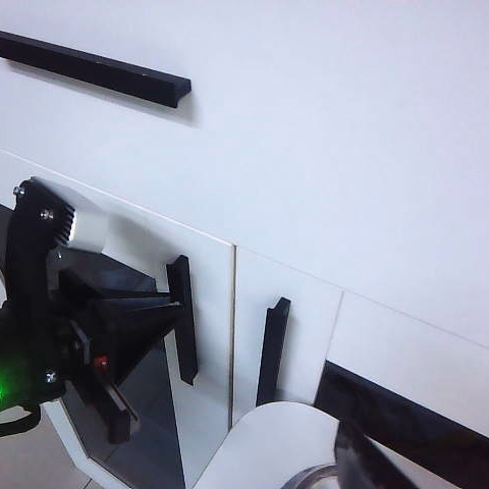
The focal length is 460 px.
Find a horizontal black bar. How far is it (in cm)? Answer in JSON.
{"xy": [86, 69], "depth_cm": 24.3}
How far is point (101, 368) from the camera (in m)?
0.261
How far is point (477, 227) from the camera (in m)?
0.190
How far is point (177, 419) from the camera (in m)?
0.514
